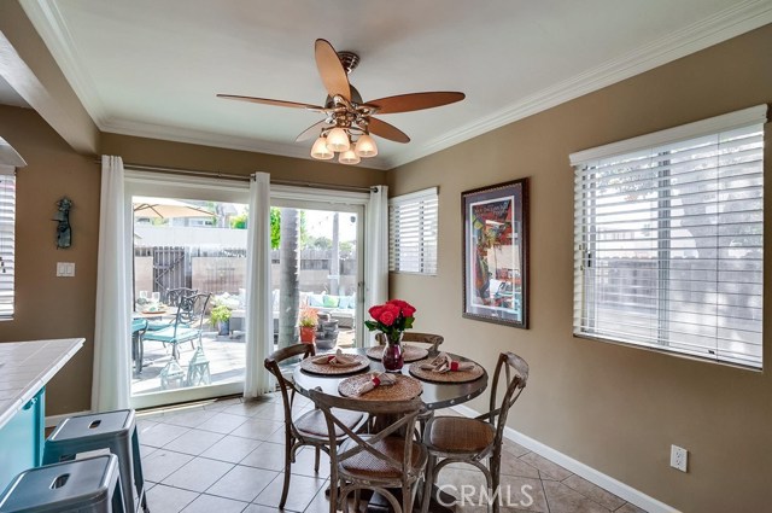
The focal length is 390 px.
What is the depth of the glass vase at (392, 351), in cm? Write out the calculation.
Opposite edges: (393, 331), (393, 372)
Real size ≈ 23.9 cm
Size in the image = 372 − 331 = 41 px
Distance = focal length × real size / size in the image = 390 × 23.9 / 41 = 227.3 cm
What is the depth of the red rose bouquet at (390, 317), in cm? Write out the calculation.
Opposite edges: (365, 320), (414, 320)
Real size ≈ 27.8 cm
Size in the image = 414 − 365 = 49 px
Distance = focal length × real size / size in the image = 390 × 27.8 / 49 = 221.3 cm
